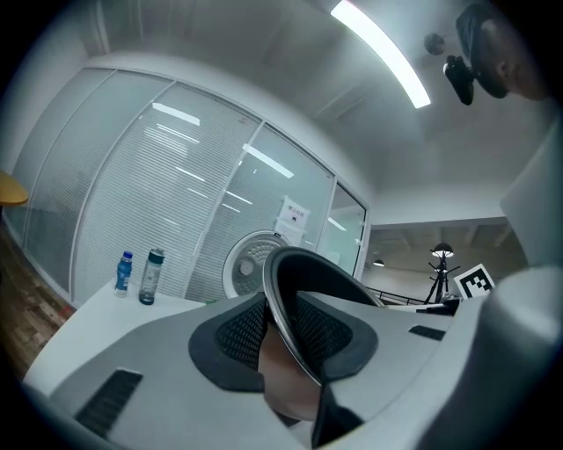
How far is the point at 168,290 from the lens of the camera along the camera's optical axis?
0.759 m

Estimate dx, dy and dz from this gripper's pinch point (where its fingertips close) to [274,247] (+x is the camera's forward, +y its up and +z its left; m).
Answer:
(0.331, -0.016, 0.032)

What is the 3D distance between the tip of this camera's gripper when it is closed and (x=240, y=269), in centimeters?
28.3

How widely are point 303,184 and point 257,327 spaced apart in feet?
4.752

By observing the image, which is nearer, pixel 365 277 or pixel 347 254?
pixel 347 254

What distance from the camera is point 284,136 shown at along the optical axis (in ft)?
4.306

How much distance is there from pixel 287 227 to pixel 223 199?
0.627 meters

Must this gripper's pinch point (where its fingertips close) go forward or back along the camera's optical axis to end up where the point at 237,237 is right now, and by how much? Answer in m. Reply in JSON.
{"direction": "forward", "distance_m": 0.944}

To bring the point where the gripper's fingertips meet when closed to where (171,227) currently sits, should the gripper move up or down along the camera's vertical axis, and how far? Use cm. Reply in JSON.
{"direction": "up", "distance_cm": 5.1}

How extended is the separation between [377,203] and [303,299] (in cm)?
270.3

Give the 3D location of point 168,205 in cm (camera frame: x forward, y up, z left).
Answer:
(80.3, 15.9, 82.7)

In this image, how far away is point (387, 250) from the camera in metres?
3.973

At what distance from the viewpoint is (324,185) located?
61.29 inches

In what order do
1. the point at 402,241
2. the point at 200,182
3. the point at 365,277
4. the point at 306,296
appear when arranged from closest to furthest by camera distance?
the point at 306,296
the point at 200,182
the point at 402,241
the point at 365,277

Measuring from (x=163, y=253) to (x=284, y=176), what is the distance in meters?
1.175

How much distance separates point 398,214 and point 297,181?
1738 mm

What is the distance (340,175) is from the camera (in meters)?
1.726

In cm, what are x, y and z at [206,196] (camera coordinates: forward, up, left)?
(93.9, 23.6, 57.8)

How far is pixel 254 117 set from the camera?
115.5cm

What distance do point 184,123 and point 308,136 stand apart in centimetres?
137.0

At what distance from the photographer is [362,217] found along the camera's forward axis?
2.088 m

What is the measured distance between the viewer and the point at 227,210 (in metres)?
1.020

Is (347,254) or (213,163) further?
(347,254)

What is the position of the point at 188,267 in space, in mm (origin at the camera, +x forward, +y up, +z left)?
(855, -305, 687)

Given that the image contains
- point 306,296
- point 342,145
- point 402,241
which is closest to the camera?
point 306,296

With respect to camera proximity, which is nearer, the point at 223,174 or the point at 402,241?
the point at 223,174

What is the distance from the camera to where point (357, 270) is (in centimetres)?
185.0
